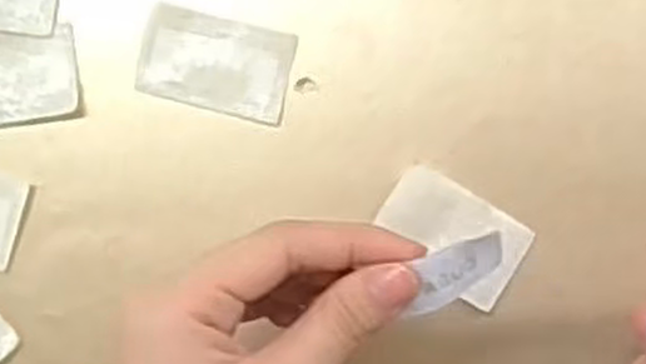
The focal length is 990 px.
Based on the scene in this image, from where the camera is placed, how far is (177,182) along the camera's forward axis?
1.234ft

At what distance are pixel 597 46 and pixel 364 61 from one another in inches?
3.46

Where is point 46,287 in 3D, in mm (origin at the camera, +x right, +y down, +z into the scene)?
(-103, 39, 380)

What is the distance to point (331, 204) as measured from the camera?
0.372 meters

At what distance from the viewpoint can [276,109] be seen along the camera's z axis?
0.374 metres

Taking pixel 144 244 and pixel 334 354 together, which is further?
pixel 144 244

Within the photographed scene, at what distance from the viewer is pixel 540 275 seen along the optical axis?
36.4 cm

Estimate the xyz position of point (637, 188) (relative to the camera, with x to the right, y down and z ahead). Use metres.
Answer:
(0.118, 0.002, 0.361)

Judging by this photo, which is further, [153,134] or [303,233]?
[153,134]

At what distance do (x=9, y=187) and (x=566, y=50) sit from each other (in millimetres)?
214

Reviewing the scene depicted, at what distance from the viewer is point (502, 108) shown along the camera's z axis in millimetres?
368

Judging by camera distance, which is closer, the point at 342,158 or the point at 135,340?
the point at 135,340

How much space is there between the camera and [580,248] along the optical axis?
0.364 meters

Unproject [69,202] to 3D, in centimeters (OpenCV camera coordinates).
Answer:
(-9.4, 0.8, 38.1)

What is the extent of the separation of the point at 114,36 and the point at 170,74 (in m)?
0.025

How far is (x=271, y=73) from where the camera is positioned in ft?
1.226

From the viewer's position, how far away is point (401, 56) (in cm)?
37.2

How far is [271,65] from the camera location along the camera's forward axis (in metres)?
0.374

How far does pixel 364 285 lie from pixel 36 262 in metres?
0.150

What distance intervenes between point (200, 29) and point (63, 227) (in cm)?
9.0

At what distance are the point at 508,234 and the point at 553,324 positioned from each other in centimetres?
3.8
